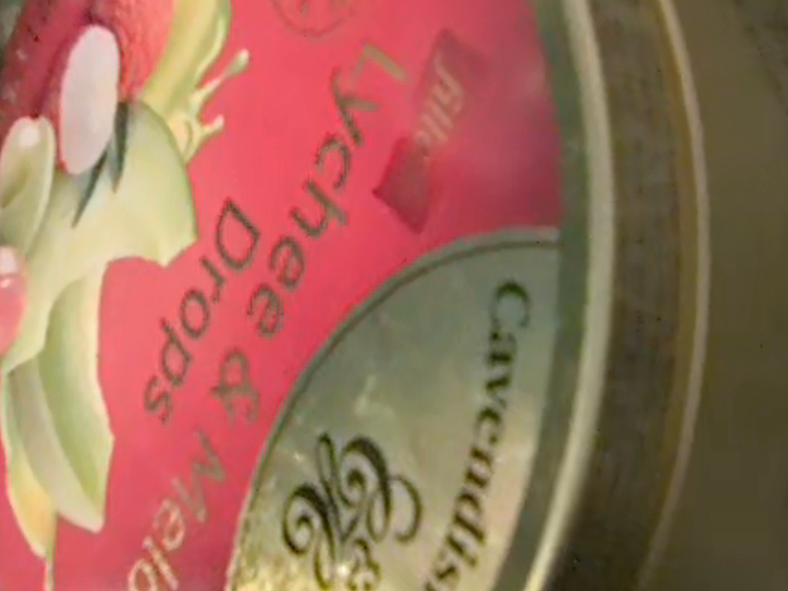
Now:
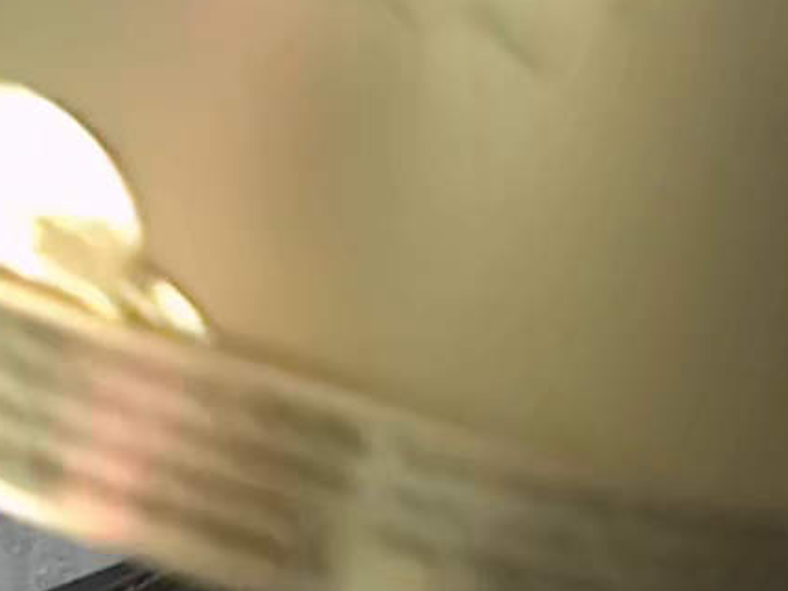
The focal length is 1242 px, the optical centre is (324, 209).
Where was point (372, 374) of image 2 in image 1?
moved
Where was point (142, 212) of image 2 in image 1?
moved
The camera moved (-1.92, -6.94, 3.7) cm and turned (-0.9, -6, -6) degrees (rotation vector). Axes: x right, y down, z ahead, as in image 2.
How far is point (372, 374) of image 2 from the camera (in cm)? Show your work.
Match in image 1: it moved, so can't triangulate
Depth by eye ≈ 6.6 cm
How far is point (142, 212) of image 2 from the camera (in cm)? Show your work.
Match in image 1: it moved, so can't triangulate
Depth by eye ≈ 6.6 cm
